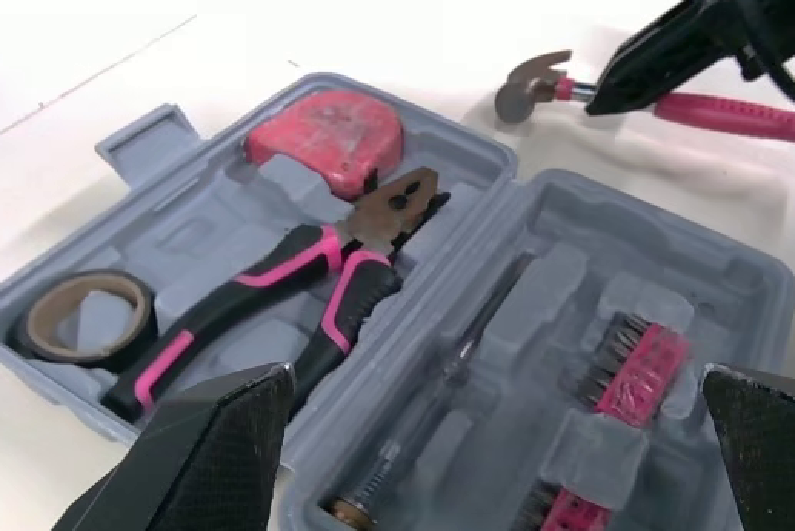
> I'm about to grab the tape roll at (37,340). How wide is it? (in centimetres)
4.5cm
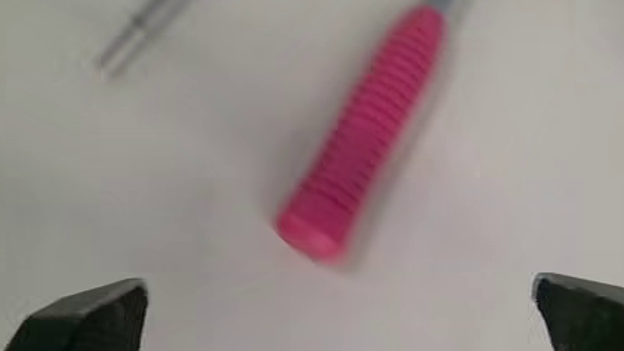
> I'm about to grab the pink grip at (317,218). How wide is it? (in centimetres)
2.0cm
